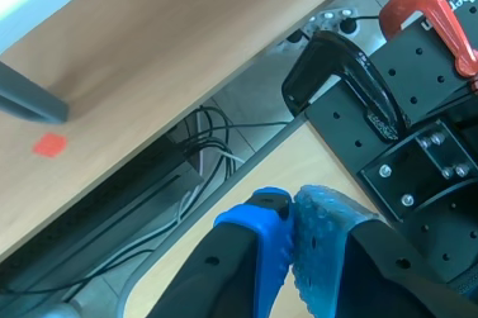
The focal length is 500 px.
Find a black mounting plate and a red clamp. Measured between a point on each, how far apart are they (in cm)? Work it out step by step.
Black mounting plate: at (415, 150), depth ≈ 39.9 cm
Red clamp: at (432, 17), depth ≈ 41.1 cm
Gap across the image ≈ 11.3 cm
Depth gap = 41.1 - 39.9 = 1.2 cm
Distance = √(gap across the image² + depth gap²) = √(11.3² + 1.2²) = 11.4 cm
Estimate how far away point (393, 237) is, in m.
0.10
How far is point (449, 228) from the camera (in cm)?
41.2
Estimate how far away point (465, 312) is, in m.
0.08
